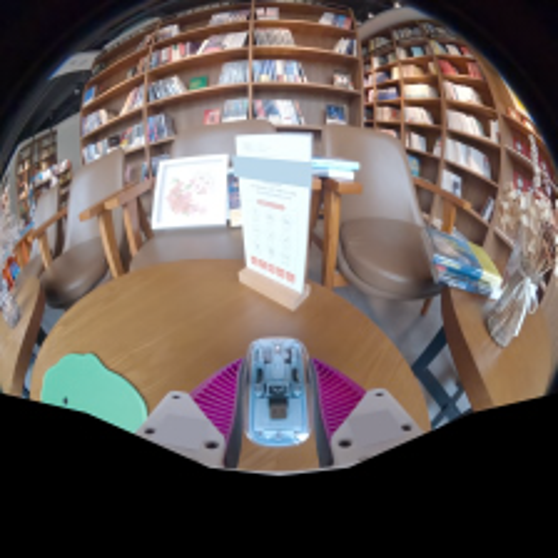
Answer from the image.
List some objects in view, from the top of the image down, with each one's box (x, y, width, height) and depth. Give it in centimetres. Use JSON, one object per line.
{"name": "book", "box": [326, 105, 20, 20], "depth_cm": 138.3}
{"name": "book", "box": [204, 107, 18, 18], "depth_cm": 143.2}
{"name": "brown leather chair", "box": [125, 120, 149, 152], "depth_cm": 65.9}
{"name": "brown leather chair", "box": [324, 125, 117, 174], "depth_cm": 61.9}
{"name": "white sign with wooden base", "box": [234, 135, 77, 176], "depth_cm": 22.3}
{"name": "white framed picture", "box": [152, 154, 77, 75], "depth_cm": 73.3}
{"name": "book", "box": [406, 154, 15, 23], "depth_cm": 210.1}
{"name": "book", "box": [311, 157, 50, 15], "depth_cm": 52.8}

